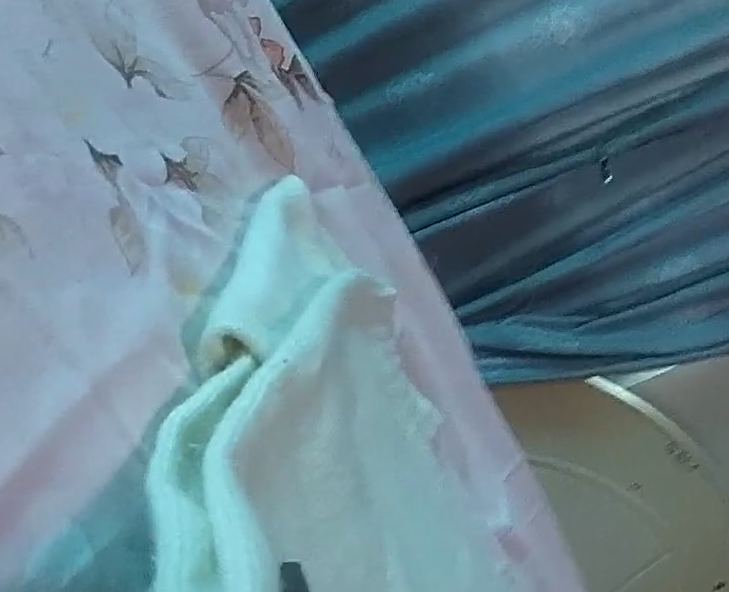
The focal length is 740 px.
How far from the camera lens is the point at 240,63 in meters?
0.322

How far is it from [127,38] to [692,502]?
195.6 cm

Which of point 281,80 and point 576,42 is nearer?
point 281,80

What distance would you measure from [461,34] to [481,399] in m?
1.174

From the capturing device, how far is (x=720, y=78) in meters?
1.449

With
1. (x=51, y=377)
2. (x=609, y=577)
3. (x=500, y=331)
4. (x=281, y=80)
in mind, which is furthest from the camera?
(x=609, y=577)

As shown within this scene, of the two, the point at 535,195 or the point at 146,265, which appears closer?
the point at 146,265

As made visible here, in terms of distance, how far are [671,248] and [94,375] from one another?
167.5 centimetres

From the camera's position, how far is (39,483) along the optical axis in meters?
0.116

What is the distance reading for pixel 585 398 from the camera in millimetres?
1757

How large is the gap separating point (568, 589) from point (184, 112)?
529mm

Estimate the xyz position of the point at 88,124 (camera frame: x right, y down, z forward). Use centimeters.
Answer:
(-7.5, -5.0, 19.1)

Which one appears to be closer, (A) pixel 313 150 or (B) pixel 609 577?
(A) pixel 313 150

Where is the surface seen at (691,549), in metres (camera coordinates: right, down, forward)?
(0.953, 0.672, 1.854)

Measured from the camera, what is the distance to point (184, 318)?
194mm

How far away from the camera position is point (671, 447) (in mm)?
1772

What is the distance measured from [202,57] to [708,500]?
1.930 meters

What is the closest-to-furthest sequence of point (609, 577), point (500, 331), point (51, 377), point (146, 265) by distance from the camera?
point (51, 377) < point (146, 265) < point (500, 331) < point (609, 577)

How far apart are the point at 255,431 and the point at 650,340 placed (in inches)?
64.70

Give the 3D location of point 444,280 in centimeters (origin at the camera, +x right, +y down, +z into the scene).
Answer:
(18.3, -3.8, 168.9)

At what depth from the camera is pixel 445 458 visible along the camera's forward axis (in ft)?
1.335

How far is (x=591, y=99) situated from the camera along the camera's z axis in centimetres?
148.7

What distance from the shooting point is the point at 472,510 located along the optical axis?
410mm
